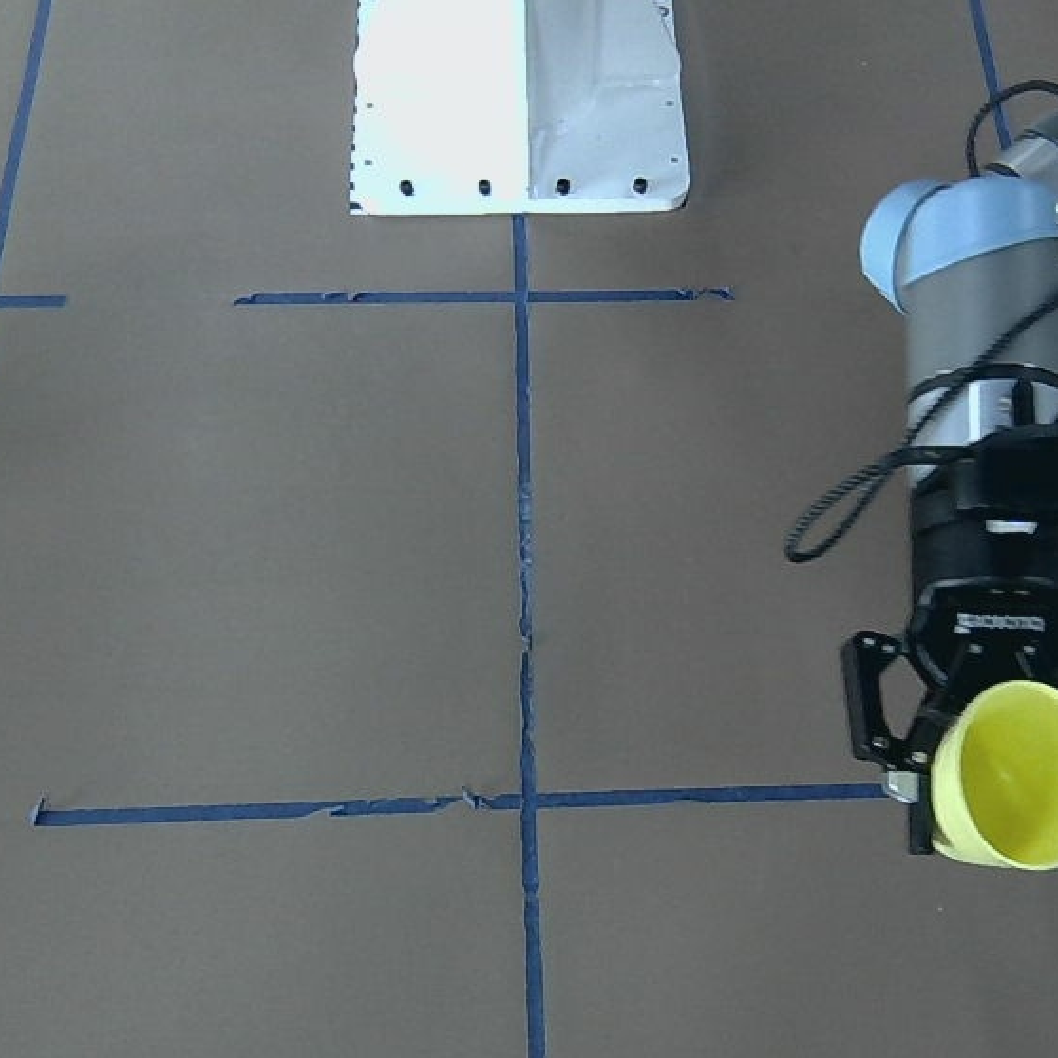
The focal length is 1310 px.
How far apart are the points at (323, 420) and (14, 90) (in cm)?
41.6
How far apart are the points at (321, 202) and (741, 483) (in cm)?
40.3
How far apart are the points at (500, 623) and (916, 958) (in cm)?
34.3
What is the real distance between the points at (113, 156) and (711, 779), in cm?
68.3
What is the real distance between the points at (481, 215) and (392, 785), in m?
0.465
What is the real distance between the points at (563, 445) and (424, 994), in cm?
39.3
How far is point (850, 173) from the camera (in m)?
1.065
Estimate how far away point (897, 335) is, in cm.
100.0
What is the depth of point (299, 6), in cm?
111.6
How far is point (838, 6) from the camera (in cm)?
113.7
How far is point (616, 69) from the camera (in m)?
1.058
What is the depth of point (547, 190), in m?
1.015
